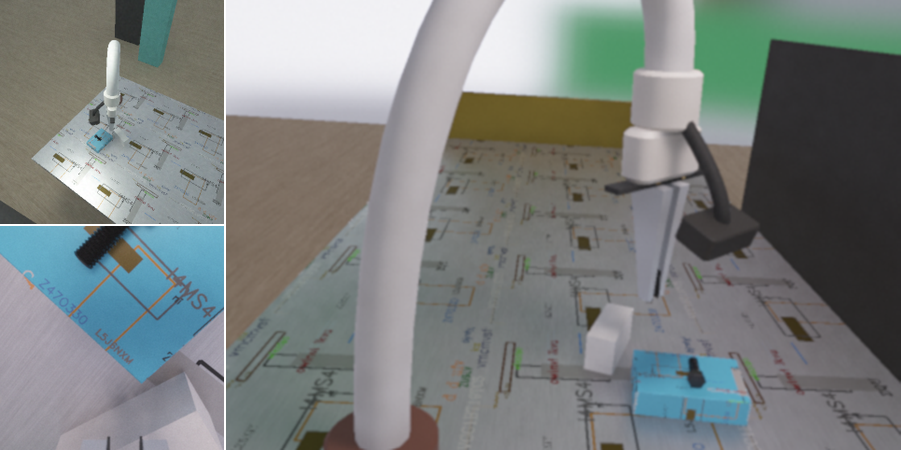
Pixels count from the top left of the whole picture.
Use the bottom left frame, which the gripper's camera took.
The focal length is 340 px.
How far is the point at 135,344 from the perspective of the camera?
0.15 metres

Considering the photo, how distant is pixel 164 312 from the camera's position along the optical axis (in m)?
0.14

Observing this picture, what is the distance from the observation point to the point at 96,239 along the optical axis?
126 millimetres

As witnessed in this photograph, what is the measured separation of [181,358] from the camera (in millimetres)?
179

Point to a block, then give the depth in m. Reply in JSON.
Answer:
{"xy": [149, 420], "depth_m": 0.158}

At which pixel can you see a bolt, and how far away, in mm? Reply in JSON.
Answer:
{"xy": [112, 231], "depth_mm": 125}

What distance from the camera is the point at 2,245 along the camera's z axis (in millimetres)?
141

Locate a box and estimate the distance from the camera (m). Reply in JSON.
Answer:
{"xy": [137, 275], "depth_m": 0.140}

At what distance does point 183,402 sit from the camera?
0.509 ft
